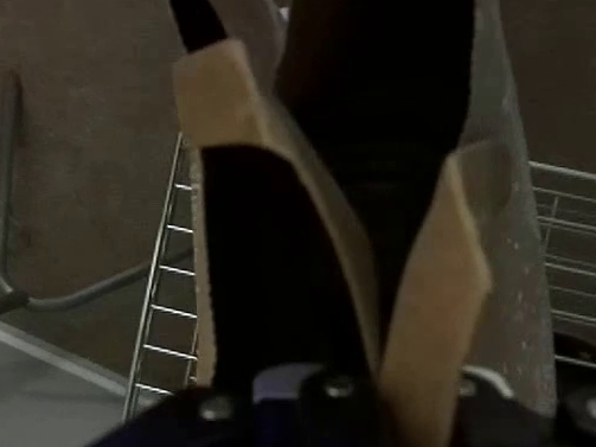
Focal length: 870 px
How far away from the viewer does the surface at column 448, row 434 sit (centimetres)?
It's about 12.2 centimetres away.
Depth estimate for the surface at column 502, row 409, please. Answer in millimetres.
Estimated at 126 millimetres.
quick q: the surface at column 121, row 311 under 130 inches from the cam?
yes
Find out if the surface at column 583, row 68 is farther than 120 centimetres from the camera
yes
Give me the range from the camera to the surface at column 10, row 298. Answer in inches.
About 49.7 inches from the camera.
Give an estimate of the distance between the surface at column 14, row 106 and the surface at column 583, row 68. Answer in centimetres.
Roughly 104.1 centimetres.
